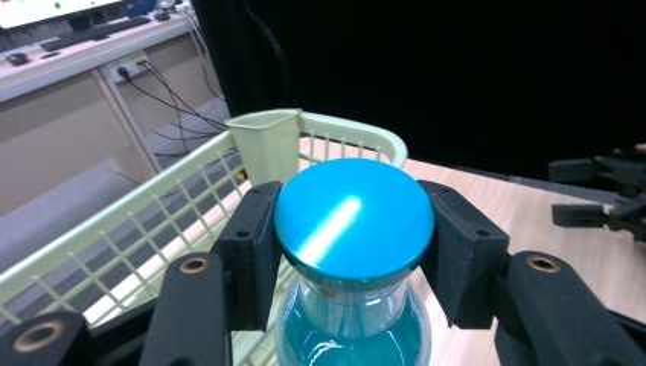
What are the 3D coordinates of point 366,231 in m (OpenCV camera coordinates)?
(0.010, 0.011, 0.078)

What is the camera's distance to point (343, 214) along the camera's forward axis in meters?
0.082

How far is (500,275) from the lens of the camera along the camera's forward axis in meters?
0.070

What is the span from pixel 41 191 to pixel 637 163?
1766 millimetres

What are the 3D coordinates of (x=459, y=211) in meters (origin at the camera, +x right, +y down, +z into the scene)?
(0.033, 0.007, 0.081)

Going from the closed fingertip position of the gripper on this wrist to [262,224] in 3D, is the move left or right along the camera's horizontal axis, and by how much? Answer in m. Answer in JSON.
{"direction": "left", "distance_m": 0.024}

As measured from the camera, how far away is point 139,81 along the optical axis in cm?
152.6

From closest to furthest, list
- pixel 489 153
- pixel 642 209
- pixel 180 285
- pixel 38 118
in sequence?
pixel 180 285 → pixel 642 209 → pixel 489 153 → pixel 38 118

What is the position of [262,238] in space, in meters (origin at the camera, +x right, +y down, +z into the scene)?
(-0.014, 0.012, 0.074)

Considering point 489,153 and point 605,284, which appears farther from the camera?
point 489,153

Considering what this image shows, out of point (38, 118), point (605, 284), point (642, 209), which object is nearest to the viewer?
point (642, 209)

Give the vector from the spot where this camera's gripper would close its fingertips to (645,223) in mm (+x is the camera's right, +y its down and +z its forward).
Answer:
(263, 26, 165)

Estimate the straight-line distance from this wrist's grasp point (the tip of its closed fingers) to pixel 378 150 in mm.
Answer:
254

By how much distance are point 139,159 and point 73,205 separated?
0.493 meters

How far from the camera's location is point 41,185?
1324mm

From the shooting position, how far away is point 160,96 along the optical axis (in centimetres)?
163.1

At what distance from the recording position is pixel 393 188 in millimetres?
87

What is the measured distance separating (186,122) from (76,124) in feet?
1.680

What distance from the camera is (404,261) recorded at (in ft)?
0.236

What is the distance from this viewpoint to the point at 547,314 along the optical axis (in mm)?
53

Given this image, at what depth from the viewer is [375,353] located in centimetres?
9.0

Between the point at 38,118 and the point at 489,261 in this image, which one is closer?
the point at 489,261

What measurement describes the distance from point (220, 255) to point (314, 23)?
1340 mm

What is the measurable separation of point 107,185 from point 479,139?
1895mm

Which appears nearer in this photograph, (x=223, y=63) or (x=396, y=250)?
(x=396, y=250)

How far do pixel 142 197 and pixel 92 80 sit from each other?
1359mm

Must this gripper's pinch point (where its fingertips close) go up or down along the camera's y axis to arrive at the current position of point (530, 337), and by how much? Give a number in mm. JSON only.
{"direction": "down", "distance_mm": 18}
